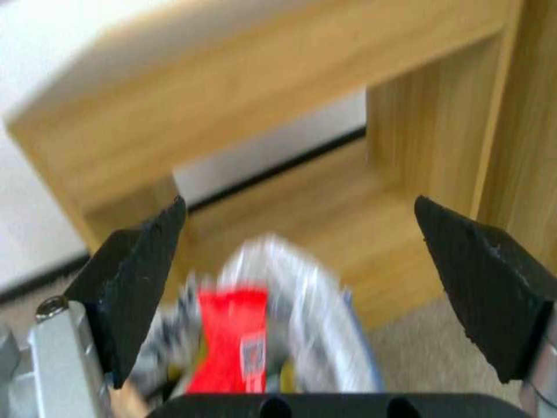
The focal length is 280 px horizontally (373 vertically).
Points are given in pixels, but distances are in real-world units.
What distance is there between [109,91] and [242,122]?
5.37 inches

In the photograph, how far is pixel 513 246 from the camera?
3.36 inches

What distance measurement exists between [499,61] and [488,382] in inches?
15.74

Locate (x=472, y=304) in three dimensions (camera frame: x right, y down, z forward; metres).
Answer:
(0.063, 0.024, 0.091)

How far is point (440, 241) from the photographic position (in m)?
0.107

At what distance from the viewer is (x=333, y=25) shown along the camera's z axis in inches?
12.24

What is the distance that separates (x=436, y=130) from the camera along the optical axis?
0.556m

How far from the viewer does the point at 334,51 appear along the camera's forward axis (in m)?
0.321

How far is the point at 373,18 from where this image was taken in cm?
31.8

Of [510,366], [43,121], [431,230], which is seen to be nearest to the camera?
[510,366]

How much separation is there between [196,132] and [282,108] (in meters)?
0.100

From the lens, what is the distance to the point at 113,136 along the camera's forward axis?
0.966 ft

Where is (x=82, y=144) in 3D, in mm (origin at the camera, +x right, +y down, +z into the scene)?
(-204, -49, 289)

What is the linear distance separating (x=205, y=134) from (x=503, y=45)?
0.404m

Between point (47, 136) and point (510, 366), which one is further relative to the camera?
point (47, 136)

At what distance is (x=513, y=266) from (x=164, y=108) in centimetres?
30.2

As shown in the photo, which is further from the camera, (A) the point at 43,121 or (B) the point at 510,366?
(A) the point at 43,121

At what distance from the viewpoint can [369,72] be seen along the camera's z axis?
0.341m

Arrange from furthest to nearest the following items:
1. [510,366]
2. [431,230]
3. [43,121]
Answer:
[43,121], [431,230], [510,366]

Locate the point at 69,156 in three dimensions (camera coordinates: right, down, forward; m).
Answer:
(-0.218, -0.039, 0.289)

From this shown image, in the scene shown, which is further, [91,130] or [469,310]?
[91,130]

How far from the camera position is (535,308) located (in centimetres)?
7.1

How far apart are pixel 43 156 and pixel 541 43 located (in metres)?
0.672
